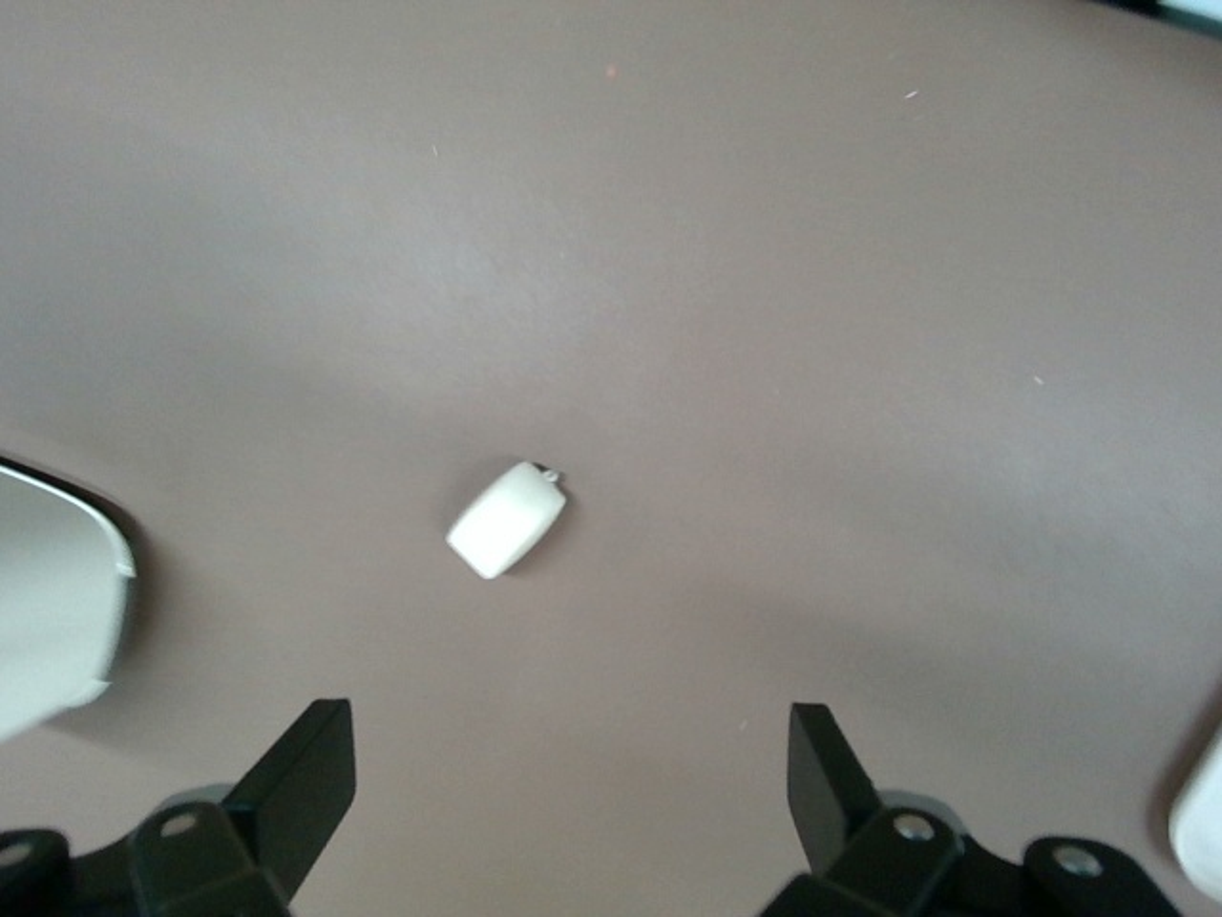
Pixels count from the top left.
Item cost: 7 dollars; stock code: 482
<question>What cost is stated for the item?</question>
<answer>The stated cost is 7 dollars.</answer>
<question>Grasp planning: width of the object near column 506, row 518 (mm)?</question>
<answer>about 40 mm</answer>
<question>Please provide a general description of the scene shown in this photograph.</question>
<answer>A small white object with rounded sides and a little loop at one end lies near the middle of a plain, slightly shiny surface. Parts of other pale objects are visible at the left and right edges. Two black gripper fingers extend into view from the bottom.</answer>
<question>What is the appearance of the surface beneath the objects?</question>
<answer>It is a smooth, greyish-brown surface with a slight sheen and a few tiny specks.</answer>
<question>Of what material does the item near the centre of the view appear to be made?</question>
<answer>It appears to be made of plastic.</answer>
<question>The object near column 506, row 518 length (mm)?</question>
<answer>about 68 mm</answer>
